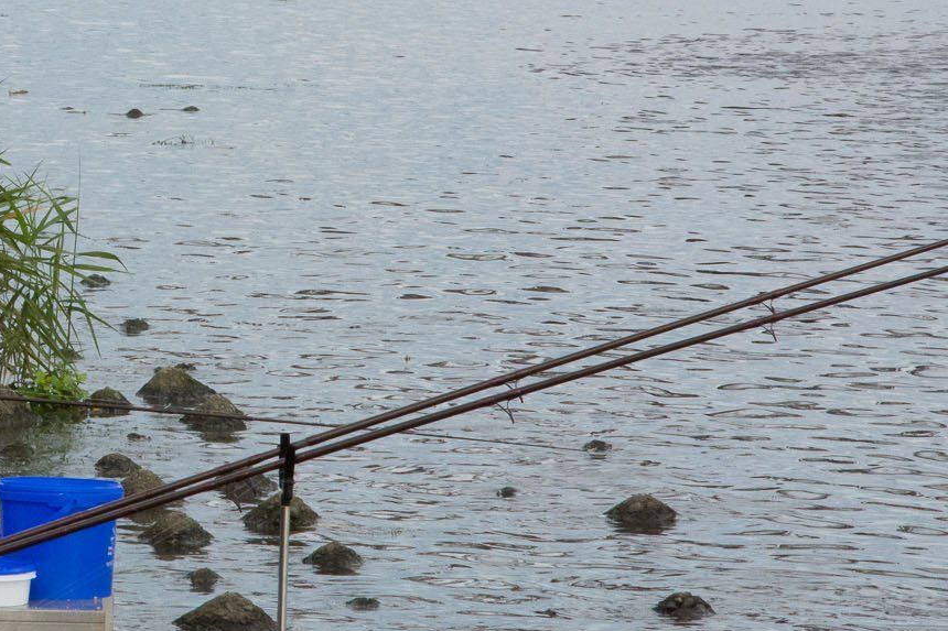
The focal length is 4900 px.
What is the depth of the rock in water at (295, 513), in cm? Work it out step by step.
Opposite edges: (244, 527), (316, 512)
Physical size ≈ 22.7 cm
Size in pixels = √((316 − 244)² + (527 − 512)²) = 74 px
Distance from the camera = focal length × physical size ÷ size in pixels = 4900 × 22.7 ÷ 74 = 1503.1 cm
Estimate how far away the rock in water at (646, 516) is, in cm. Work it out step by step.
Opposite edges: (606, 513), (677, 513)
Physical size ≈ 22.3 cm
Size in pixels = 677 − 606 = 71 px
Distance from the camera = focal length × physical size ÷ size in pixels = 4900 × 22.3 ÷ 71 = 1539.0 cm
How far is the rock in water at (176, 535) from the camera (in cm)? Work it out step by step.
Opposite edges: (140, 534), (211, 534)
Physical size ≈ 21.3 cm
Size in pixels = 211 − 140 = 71 px
Distance from the camera = focal length × physical size ÷ size in pixels = 4900 × 21.3 ÷ 71 = 1470.0 cm
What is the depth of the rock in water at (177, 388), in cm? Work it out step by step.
Opposite edges: (136, 391), (217, 391)
Physical size ≈ 28.2 cm
Size in pixels = 217 − 136 = 81 px
Distance from the camera = focal length × physical size ÷ size in pixels = 4900 × 28.2 ÷ 81 = 1705.9 cm
